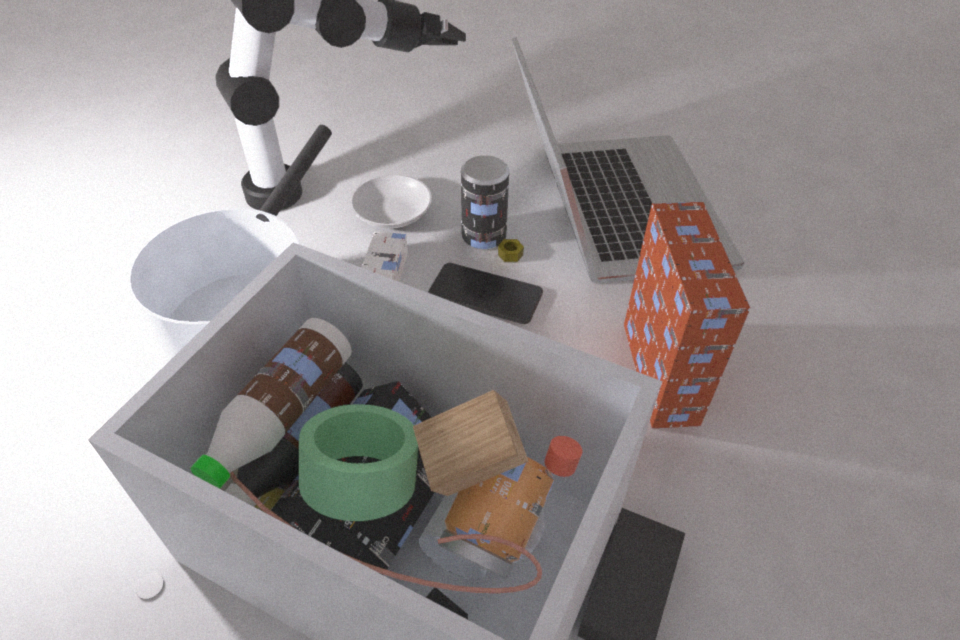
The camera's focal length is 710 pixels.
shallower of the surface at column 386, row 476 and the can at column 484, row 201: the surface at column 386, row 476
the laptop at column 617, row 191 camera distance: 110.0 centimetres
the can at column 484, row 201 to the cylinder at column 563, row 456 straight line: 45.0 centimetres
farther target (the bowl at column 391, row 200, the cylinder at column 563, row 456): the bowl
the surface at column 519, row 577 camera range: 69.7 centimetres
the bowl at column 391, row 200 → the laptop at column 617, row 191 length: 35.1 centimetres
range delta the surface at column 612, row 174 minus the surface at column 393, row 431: 50.2 centimetres
